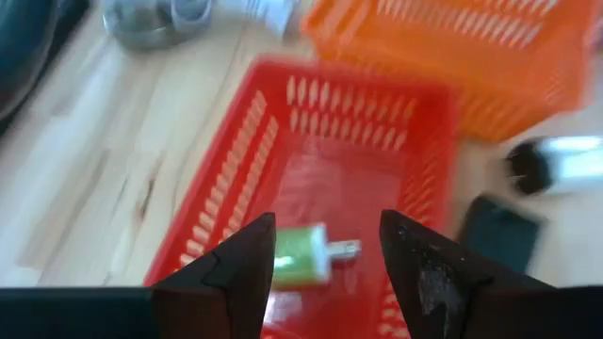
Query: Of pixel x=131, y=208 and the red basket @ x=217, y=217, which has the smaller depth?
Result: the red basket @ x=217, y=217
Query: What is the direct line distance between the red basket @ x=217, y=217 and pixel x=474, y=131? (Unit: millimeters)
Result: ~166 millimeters
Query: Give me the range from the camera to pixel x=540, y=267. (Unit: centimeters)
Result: ~16.3 centimeters
